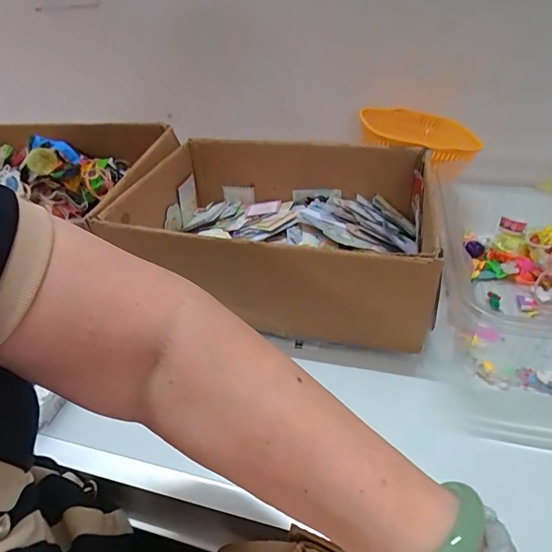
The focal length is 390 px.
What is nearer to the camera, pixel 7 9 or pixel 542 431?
pixel 542 431

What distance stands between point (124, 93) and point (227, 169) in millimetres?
399

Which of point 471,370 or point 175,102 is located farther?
point 175,102

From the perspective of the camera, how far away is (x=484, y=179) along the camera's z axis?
0.789 metres

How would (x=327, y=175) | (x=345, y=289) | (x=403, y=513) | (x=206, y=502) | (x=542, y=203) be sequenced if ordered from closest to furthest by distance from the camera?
(x=403, y=513) < (x=206, y=502) < (x=345, y=289) < (x=327, y=175) < (x=542, y=203)

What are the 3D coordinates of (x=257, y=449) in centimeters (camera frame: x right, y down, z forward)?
(-1.0, 9.8, 22.1)

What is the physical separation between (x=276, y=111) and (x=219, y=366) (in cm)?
74.2

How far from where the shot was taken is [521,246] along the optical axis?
1.907 ft

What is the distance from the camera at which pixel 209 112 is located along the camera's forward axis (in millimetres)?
874

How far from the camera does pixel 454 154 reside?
0.627 m

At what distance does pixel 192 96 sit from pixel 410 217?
55.0 cm

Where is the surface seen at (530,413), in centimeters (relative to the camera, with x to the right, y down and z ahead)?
(27.0, 14.6, 41.6)

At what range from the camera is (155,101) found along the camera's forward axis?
0.920 m

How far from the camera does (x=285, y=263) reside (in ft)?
1.461

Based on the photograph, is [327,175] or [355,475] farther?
[327,175]

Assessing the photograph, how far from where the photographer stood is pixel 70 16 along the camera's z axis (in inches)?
32.71

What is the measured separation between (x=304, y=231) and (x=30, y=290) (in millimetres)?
444

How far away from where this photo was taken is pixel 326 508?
0.212 meters

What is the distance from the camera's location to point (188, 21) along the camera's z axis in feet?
2.360

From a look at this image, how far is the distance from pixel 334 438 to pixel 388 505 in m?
0.042

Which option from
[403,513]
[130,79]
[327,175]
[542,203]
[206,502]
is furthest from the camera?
[130,79]

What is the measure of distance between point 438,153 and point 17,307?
0.619m

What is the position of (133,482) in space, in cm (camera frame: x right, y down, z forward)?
(-14.0, 20.2, 38.4)
